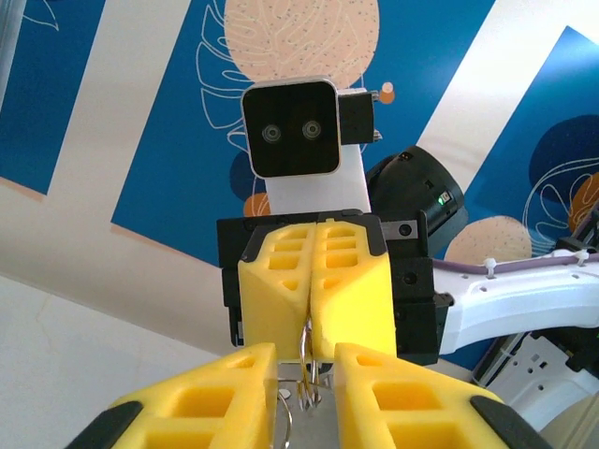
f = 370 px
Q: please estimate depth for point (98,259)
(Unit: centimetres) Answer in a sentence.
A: From the viewpoint of this photo, point (98,259) is 65.6cm away.
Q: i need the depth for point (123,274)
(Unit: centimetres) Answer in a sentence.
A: The distance between the lens and point (123,274) is 66.7cm.
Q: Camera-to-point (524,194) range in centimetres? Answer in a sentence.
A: The depth at point (524,194) is 65.7cm.
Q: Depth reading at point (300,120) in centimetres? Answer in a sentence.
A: The range from the camera to point (300,120) is 16.6cm.
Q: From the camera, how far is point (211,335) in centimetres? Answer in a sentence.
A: Point (211,335) appears at a camera distance of 71.1cm.
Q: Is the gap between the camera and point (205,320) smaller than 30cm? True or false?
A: False
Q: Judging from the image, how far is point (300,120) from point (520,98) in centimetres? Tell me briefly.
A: Straight-line distance, point (300,120) to point (520,98): 59.6cm.
